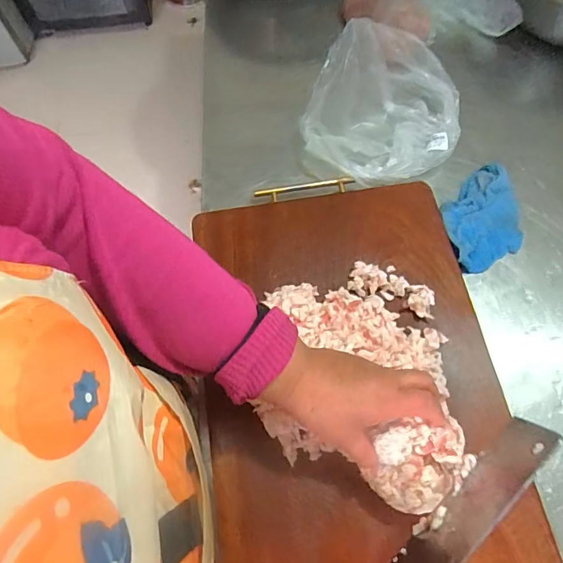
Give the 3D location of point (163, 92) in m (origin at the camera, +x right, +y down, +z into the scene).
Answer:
(-0.562, -0.901, 2.137)

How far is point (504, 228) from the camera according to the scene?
0.587 metres

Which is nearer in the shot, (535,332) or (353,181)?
(535,332)

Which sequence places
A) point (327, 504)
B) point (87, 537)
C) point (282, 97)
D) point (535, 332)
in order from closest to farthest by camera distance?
point (87, 537) → point (327, 504) → point (535, 332) → point (282, 97)

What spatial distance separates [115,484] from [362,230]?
45.4 cm

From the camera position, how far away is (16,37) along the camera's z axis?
2052mm

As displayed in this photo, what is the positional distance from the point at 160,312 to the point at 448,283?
0.373 metres

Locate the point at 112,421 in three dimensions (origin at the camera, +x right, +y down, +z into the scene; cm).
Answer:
(-7.6, 6.3, 20.2)

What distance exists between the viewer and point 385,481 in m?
0.418

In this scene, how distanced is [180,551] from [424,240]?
44.0 cm

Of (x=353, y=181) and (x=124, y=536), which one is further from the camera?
(x=353, y=181)

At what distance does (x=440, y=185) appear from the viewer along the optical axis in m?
0.651

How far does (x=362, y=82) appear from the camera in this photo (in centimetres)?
66.4

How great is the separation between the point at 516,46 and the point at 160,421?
2.625 feet

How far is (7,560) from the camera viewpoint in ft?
0.476

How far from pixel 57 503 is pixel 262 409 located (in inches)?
12.89

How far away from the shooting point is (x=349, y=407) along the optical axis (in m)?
0.378

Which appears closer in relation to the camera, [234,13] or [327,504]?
[327,504]

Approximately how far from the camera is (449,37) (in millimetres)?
771

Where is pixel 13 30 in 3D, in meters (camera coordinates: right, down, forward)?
(-1.222, -1.141, 2.045)

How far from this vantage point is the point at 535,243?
590 millimetres

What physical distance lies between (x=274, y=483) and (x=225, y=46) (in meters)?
0.983

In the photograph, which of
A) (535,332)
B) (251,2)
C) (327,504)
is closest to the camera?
(327,504)
